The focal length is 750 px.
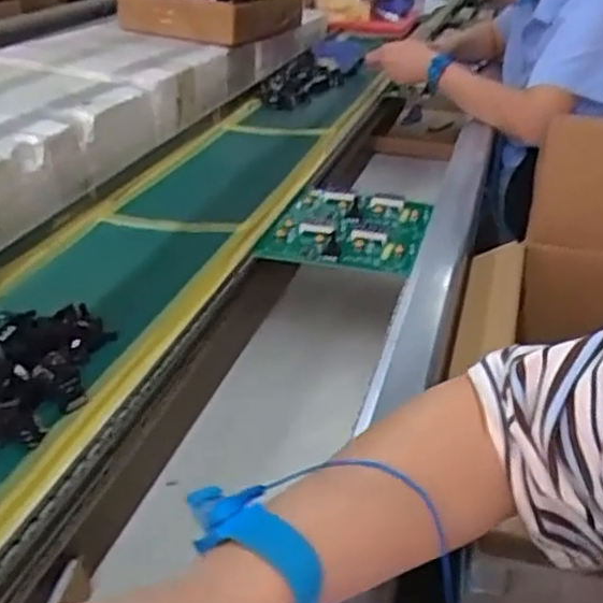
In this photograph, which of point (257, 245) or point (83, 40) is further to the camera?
point (83, 40)

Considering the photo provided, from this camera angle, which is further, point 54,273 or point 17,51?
point 17,51

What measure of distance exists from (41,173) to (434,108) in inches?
37.45

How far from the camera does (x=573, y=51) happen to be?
115.0cm

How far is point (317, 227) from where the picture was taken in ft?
2.707

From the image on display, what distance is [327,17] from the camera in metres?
1.807

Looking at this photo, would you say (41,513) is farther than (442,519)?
Yes

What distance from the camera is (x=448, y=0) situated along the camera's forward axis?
7.753 ft

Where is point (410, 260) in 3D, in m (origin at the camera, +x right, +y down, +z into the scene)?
(0.113, -0.042, 0.769)

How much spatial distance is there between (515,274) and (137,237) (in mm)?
426

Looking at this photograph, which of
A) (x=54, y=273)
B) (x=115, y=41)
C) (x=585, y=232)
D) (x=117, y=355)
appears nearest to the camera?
(x=117, y=355)

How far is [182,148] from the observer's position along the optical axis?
3.390ft

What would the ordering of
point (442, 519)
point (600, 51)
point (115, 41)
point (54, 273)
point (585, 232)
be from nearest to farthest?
point (442, 519)
point (54, 273)
point (585, 232)
point (600, 51)
point (115, 41)

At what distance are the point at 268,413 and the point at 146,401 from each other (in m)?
0.176

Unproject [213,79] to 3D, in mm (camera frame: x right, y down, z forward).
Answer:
(-146, -375, 1286)

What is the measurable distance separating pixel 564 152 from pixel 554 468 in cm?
51.8

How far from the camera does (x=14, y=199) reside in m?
0.834

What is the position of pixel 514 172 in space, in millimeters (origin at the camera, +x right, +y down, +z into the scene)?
(401, -243, 1382)

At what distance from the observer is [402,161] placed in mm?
1363

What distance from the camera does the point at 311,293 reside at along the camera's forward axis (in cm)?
87.0

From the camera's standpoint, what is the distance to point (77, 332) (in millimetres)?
587

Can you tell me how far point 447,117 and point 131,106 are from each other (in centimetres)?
74.7

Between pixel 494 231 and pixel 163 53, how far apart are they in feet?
2.159
